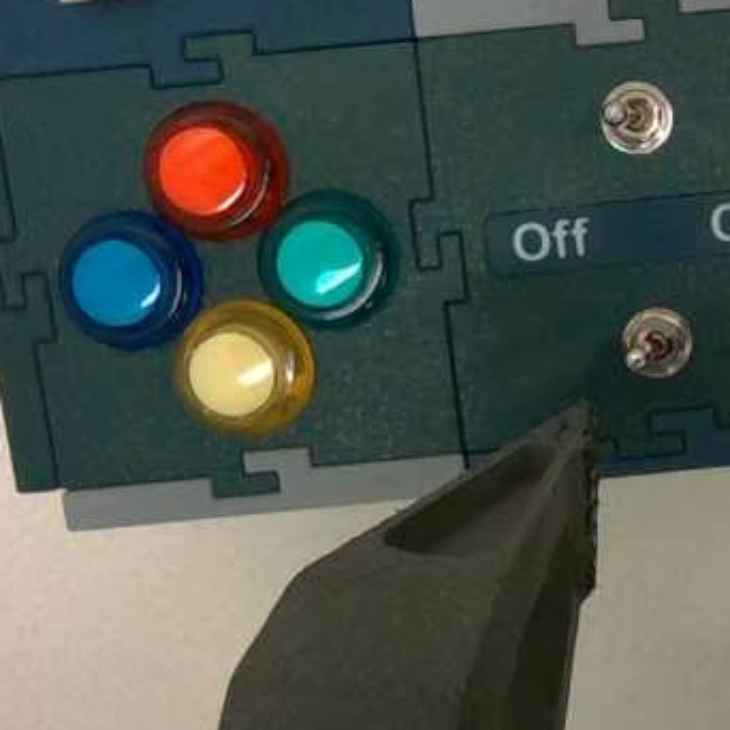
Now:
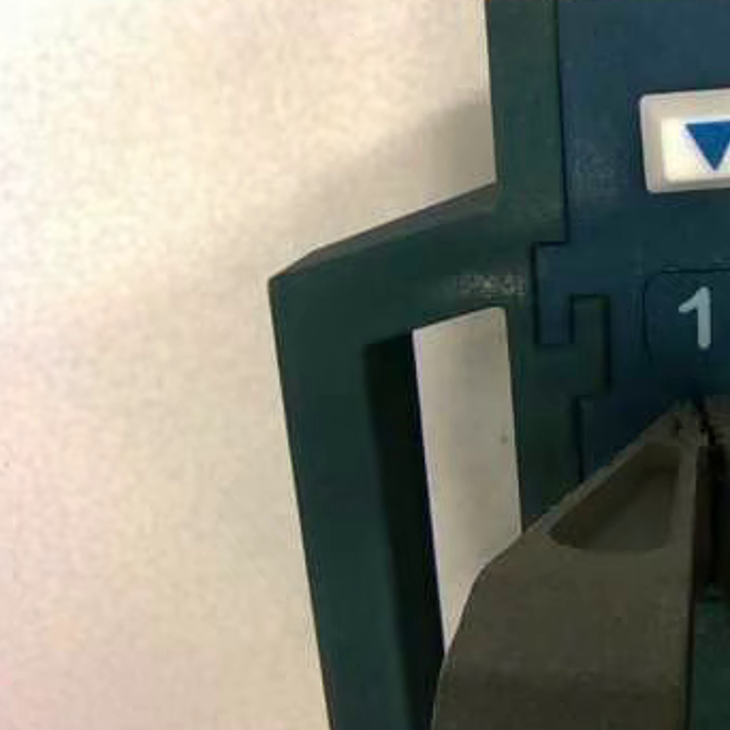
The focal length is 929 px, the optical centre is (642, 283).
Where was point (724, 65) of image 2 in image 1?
out of view
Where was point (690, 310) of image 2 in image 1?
out of view
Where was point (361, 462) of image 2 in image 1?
out of view
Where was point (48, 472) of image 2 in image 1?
out of view
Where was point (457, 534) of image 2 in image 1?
hidden
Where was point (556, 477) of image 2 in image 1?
out of view
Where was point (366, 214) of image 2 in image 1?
out of view
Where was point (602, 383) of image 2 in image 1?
out of view
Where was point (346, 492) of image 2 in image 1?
out of view
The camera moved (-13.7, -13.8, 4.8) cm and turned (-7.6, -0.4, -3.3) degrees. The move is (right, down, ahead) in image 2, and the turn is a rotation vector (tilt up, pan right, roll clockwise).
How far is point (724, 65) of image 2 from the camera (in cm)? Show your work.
Match in image 1: out of view, so can't triangulate
Estimated depth ≈ 13.5 cm
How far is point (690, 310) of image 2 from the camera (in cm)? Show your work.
Match in image 1: out of view, so can't triangulate
Estimated depth ≈ 14.4 cm
